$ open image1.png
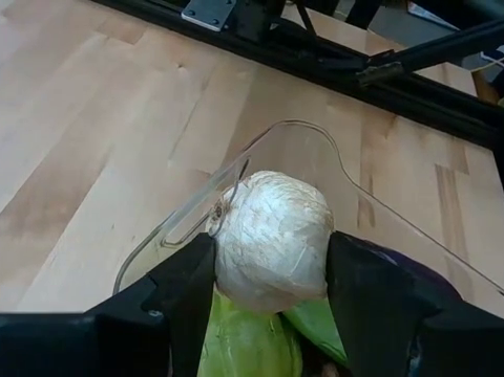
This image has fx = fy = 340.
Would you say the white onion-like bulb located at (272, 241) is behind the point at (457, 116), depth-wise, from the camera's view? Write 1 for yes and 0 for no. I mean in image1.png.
0
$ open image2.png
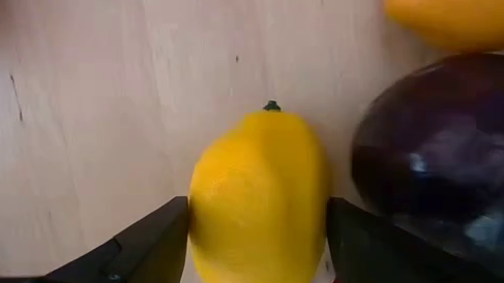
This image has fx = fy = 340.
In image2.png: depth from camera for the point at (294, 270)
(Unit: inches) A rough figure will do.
About 4 in.
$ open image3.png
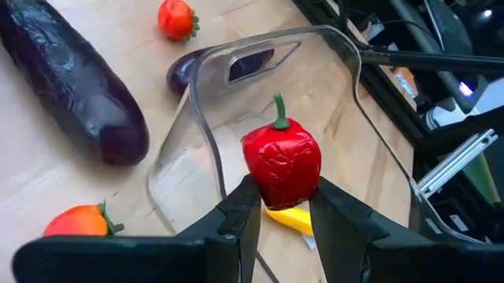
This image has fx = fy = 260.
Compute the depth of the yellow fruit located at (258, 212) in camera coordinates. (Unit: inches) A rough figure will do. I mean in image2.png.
Its depth is about 4 in.
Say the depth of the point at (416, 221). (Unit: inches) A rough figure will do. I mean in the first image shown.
Close to 14 in.
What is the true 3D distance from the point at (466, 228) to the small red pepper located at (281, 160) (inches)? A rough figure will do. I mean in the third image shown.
Somewhere around 24 in.
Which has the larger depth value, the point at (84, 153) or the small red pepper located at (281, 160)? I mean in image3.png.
I'd go with the point at (84, 153).
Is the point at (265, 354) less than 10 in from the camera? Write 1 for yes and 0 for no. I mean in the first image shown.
1
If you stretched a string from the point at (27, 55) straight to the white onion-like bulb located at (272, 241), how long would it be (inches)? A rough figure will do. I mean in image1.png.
It comes to 14 in.
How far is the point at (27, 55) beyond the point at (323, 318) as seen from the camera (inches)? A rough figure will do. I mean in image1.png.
The point at (27, 55) is 5 in farther back.
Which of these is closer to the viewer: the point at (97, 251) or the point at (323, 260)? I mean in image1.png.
Going with the point at (323, 260).
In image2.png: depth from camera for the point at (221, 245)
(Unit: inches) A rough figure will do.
It's about 4 in away.
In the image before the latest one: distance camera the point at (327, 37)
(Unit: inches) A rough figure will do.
The depth is 5 in.
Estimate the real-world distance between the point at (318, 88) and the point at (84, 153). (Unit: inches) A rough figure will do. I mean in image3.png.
My estimate is 12 in.
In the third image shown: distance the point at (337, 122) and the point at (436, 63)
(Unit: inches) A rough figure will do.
Best guess: 7 in.
